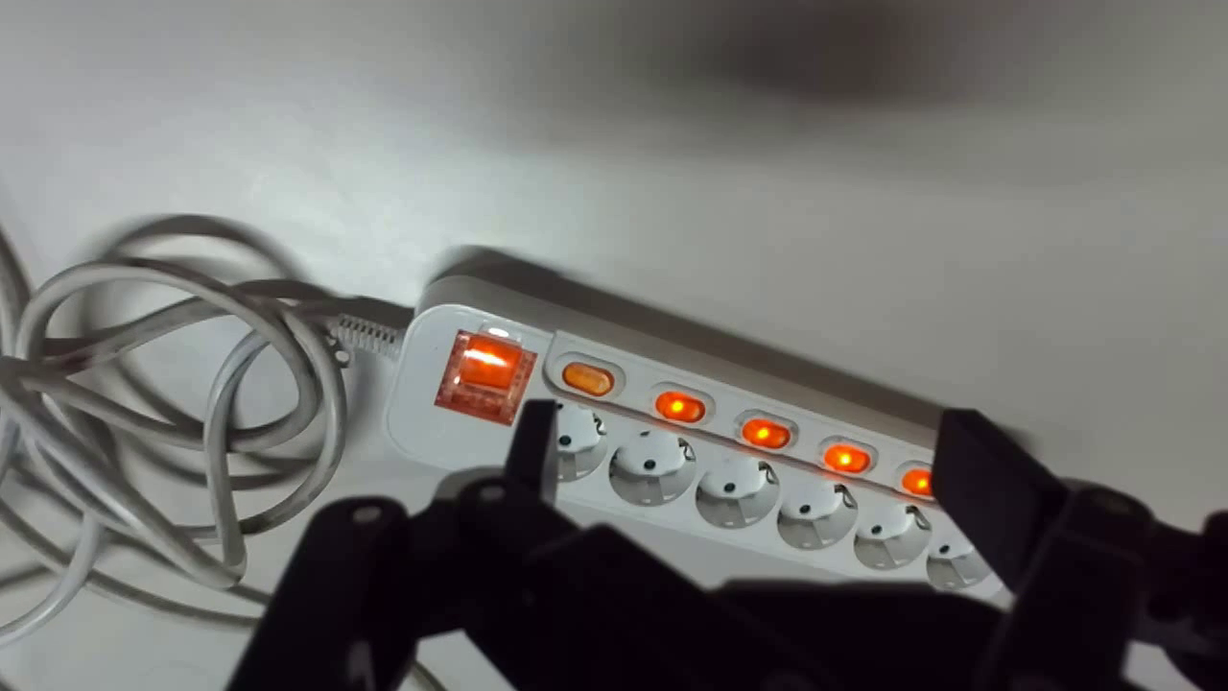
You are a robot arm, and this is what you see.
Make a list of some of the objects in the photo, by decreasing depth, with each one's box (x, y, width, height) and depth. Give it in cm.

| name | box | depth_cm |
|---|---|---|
| white power strip | [385, 276, 617, 323] | 31.1 |
| gray power cable | [0, 235, 399, 412] | 27.8 |

